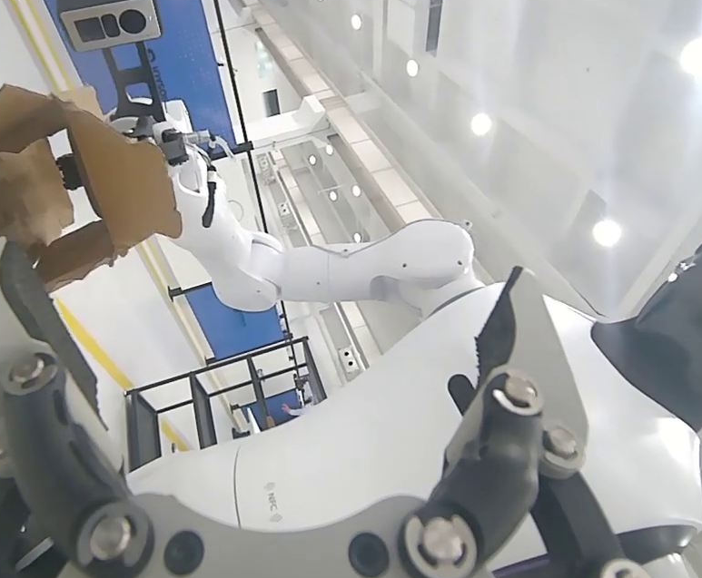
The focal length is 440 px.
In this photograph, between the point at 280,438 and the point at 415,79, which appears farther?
the point at 415,79

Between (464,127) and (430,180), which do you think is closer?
(464,127)

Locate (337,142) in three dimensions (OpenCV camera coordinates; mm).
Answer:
(-193, -2200, 6454)

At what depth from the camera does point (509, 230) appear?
500.4cm

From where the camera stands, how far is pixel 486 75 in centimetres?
446.6

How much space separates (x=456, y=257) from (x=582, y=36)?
13.069 ft

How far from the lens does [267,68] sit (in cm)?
635.7

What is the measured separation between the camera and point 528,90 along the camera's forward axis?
4.197 meters

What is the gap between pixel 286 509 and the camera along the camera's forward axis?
45.8 centimetres

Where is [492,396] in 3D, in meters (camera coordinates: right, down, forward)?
(0.025, 0.019, 0.084)

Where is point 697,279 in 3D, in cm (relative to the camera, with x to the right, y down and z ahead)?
(36.0, -1.0, 49.6)

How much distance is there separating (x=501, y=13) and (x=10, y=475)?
4.971 m

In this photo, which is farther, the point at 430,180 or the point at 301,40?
the point at 301,40

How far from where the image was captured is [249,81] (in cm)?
624.6

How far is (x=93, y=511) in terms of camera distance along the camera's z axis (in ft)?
0.195

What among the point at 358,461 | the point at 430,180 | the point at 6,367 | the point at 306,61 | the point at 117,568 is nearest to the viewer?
the point at 117,568

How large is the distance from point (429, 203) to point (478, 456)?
590.3 centimetres

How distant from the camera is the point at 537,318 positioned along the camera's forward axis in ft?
0.361

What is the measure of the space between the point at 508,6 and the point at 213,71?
2848 millimetres

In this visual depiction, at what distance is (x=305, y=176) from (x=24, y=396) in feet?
21.847

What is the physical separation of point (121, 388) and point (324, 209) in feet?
14.745

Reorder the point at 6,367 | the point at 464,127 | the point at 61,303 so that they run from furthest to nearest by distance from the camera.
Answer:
the point at 464,127 → the point at 61,303 → the point at 6,367

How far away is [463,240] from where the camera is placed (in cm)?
62.3
